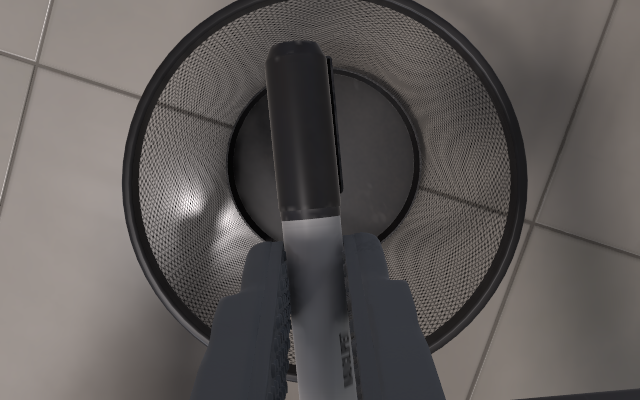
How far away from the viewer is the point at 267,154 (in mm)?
630

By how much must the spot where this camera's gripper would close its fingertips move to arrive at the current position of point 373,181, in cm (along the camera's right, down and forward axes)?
(6.3, -4.1, 47.1)

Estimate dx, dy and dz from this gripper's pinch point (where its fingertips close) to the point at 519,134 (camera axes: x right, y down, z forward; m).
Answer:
(0.126, -0.061, 0.180)

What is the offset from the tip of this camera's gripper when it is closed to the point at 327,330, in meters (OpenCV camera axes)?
(0.003, 0.016, -0.013)

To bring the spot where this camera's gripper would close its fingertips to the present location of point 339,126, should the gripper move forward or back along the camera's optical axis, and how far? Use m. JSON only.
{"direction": "forward", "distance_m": 0.464}

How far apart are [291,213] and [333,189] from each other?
1.3 cm

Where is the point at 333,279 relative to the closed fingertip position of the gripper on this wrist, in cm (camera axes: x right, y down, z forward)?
(0.5, 0.2, -1.2)

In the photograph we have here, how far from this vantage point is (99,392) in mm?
671

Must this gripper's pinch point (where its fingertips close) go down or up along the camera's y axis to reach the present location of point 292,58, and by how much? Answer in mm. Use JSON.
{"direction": "up", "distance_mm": 58}

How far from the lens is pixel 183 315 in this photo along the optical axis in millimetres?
359

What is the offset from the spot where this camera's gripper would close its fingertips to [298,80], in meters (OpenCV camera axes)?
(-0.005, -0.053, -0.014)

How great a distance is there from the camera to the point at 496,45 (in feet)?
2.03

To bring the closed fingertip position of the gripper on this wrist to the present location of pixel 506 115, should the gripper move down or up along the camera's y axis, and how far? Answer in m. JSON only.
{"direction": "up", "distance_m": 0.073}

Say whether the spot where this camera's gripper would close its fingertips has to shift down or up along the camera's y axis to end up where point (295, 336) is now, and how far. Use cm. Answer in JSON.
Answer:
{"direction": "down", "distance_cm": 1.9}

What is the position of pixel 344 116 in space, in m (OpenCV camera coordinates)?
(0.028, -0.095, 0.625)

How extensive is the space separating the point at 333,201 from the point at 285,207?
1.3 centimetres

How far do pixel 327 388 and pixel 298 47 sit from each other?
0.09m

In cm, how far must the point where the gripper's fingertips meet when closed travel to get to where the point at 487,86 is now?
23.2

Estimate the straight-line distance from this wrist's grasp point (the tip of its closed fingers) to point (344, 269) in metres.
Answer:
0.02

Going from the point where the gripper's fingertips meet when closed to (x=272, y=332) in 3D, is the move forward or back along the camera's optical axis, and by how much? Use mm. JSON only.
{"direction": "back", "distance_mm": 46}
